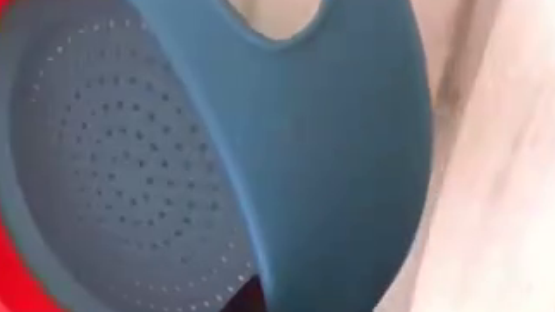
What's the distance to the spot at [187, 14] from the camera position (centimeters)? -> 7 centimeters from the camera.
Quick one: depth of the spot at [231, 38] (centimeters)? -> It's about 7 centimeters away.
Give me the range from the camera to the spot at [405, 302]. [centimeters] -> The camera is 19 centimeters from the spot at [405, 302].
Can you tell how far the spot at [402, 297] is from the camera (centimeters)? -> I'd say 19 centimeters.
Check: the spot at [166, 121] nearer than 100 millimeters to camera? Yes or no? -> No.
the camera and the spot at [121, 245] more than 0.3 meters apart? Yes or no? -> No.
